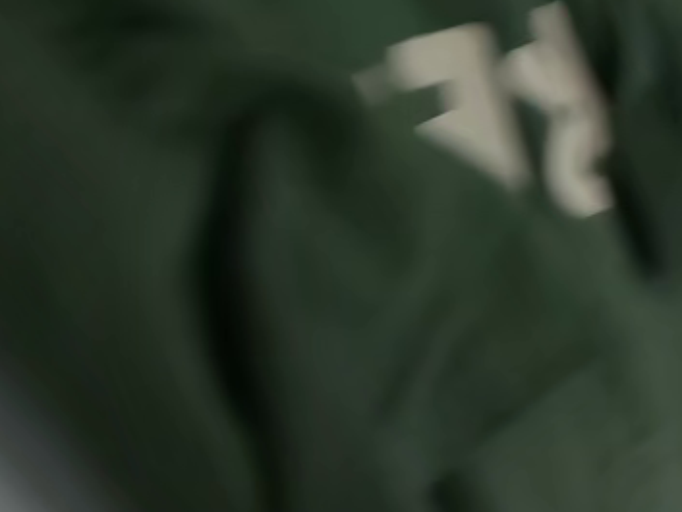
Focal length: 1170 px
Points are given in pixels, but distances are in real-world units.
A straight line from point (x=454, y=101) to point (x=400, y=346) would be ninety millimetres long.
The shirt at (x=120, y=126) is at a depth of one hundred eighty millimetres.
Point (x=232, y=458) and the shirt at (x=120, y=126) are fifty-three millimetres apart.
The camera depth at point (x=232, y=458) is one hundred seventy-nine millimetres.
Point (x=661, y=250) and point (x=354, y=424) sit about one hundred seventy-five millimetres from each other.
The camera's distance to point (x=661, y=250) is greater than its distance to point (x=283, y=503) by one hundred sixty-two millimetres.
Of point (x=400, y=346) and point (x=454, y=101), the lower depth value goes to point (x=400, y=346).
